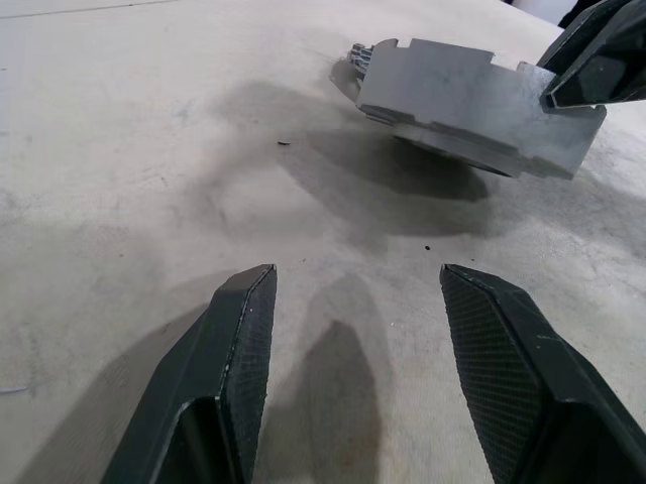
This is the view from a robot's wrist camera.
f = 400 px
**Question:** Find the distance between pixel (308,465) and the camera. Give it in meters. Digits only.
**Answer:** 0.094

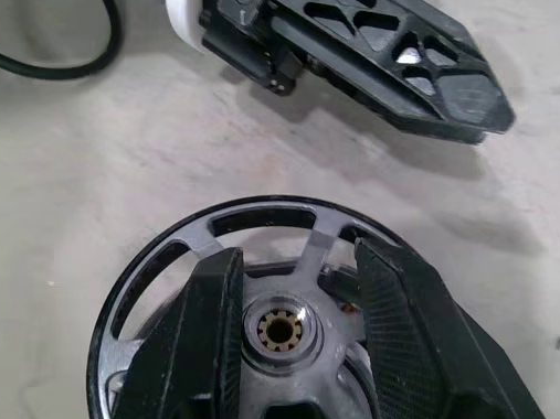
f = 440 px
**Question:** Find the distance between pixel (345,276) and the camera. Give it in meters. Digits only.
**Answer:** 0.101

